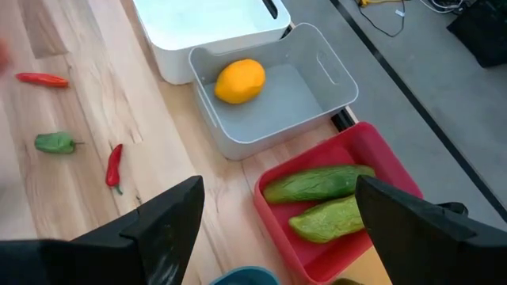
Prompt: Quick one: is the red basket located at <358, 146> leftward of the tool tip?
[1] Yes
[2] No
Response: [2]

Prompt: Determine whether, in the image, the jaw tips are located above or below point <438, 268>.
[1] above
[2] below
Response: [1]

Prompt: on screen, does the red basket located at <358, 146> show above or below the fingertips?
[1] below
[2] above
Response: [2]

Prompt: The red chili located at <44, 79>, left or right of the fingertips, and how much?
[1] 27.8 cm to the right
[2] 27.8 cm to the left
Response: [2]

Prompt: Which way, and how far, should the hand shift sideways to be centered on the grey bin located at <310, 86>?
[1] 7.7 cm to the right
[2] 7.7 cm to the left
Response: [1]

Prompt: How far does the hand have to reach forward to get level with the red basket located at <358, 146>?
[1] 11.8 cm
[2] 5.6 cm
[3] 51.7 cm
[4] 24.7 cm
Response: [4]

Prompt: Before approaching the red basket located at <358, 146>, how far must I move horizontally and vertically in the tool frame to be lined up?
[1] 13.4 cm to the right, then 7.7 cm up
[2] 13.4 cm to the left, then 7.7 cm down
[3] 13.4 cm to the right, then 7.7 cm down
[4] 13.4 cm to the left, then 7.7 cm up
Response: [3]

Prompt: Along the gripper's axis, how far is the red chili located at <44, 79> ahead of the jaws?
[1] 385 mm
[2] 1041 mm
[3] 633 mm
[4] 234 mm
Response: [4]

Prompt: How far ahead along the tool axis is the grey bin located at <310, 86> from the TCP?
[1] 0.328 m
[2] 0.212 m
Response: [1]

